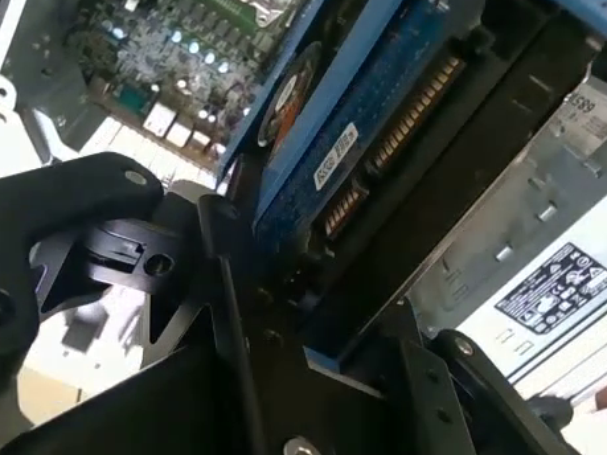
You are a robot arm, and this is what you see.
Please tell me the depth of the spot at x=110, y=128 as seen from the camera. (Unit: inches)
Close to 14.8 inches.
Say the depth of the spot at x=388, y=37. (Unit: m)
Around 0.110 metres.
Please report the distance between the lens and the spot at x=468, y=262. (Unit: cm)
That's 39.3 centimetres.
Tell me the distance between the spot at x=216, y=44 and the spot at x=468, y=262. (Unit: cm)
About 25.3 centimetres, straight-line.
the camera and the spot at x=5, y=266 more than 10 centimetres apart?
no
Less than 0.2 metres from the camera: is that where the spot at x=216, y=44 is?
no
